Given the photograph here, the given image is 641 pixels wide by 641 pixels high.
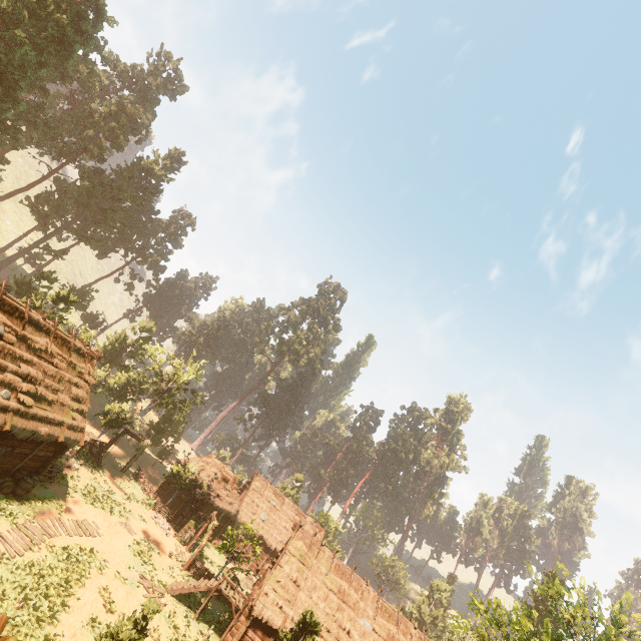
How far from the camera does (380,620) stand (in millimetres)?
21844

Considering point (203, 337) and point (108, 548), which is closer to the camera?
point (108, 548)

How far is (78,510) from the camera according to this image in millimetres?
21562

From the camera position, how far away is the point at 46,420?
18391 mm

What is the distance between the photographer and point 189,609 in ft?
68.1

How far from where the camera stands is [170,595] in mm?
20766

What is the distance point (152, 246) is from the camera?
63812mm

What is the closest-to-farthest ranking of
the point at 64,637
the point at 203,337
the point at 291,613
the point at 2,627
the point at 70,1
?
the point at 2,627 → the point at 64,637 → the point at 291,613 → the point at 70,1 → the point at 203,337

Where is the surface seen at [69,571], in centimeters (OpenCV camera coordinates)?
(-1279, 1279, 1634)

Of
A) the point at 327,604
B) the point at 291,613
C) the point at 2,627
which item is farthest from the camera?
the point at 327,604

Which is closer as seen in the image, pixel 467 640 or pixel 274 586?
pixel 274 586

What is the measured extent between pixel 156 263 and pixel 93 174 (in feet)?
62.6

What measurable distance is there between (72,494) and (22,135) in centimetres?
4792

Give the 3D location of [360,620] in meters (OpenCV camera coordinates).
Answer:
(2.62, 19.89, 21.25)

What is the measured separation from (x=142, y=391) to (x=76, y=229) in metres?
28.6

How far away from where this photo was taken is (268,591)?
2012 centimetres

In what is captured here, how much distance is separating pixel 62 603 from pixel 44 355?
41.0 feet

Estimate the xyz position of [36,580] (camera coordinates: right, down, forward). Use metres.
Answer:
(-12.83, 11.75, 14.48)

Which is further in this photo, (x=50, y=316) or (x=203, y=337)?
(x=203, y=337)

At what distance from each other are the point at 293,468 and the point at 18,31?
81.6 m

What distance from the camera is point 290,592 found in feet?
68.0

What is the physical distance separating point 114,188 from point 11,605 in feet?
169

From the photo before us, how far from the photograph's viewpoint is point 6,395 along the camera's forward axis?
1592cm
